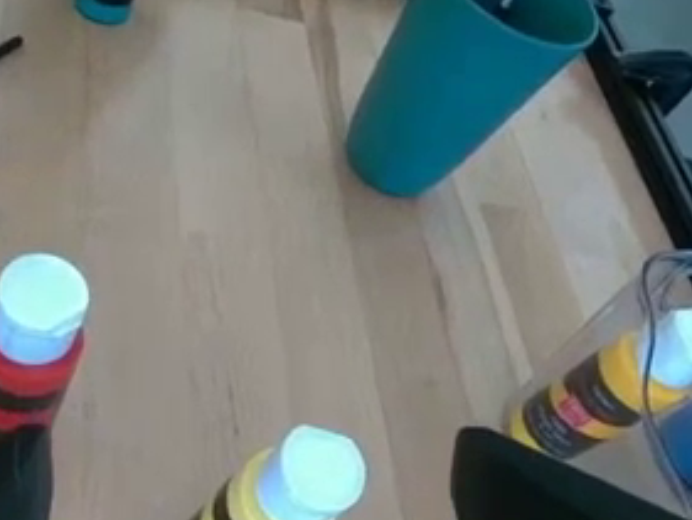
Q1. What is the distance between the camera and the yellow bottle @ 279,501, in centimetres? Leave out the unit.
A1. 23.0

Q2. Tell me the distance between the camera and the red bottle @ 28,356. Give it in centimetres. Leave out the unit.
A2. 22.2

Q3. Is the spot at pixel 382,351 nearer the camera than the spot at pixel 545,149 is? Answer yes or no.
A3. Yes

Q4. Say how far the spot at pixel 545,149 is from the spot at pixel 181,149. Give it in centimetres. Leave out the unit.
A4. 26.0

Q5. Which has more distance from the camera: the spot at pixel 365,35 or the spot at pixel 296,208?
A5. spot at pixel 365,35

Q6. camera to the spot at pixel 181,149 distance pls
Give it in centimetres. Leave out the unit.
A6. 42.0

Q7. From where this photo was taken, how far away is the spot at pixel 493,99, in centimetres? Leave out the unit.
A7. 41.2

